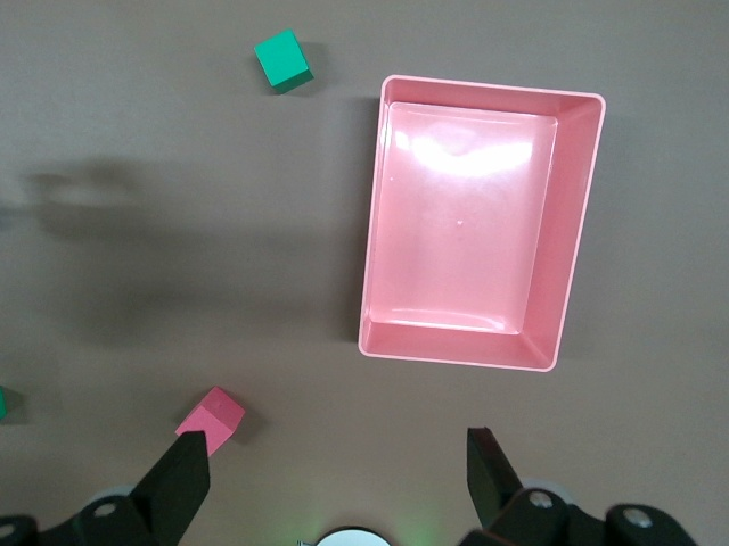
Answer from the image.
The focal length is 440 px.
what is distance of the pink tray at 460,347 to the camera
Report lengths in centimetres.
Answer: 57.4 cm
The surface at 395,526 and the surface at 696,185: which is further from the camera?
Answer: The surface at 395,526
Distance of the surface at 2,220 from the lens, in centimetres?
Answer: 60.9 cm
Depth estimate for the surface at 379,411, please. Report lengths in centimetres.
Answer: 66.0 cm
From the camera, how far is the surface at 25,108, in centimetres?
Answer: 57.5 cm
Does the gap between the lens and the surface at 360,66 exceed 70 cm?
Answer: No
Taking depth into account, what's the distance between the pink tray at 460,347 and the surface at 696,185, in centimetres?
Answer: 37.8 cm
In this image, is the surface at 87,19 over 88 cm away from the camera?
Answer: No
